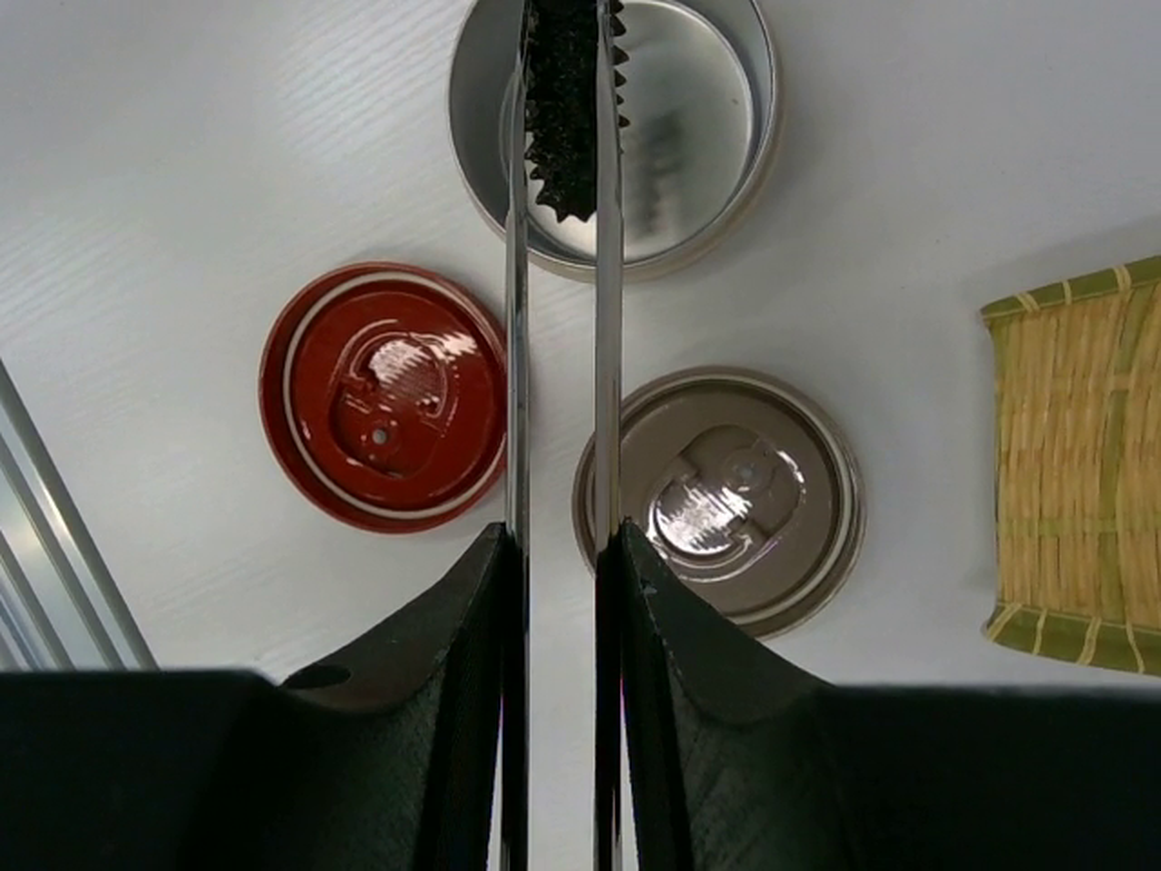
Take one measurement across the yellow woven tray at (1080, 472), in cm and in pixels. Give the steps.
True size: about 13.7 cm
Edge pixels: (1071, 278), (1071, 661)
Size in pixels = 661 - 278 = 383 px
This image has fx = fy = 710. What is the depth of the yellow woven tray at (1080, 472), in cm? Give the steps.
Depth = focal length * true size / size in pixels = 710 * 13.7 / 383 = 25.4 cm
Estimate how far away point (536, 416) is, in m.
0.31
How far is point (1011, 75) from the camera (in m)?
0.25
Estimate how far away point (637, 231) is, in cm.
28.2
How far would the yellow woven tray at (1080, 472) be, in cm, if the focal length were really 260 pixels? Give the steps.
Depth = focal length * true size / size in pixels = 260 * 13.7 / 383 = 9.3 cm
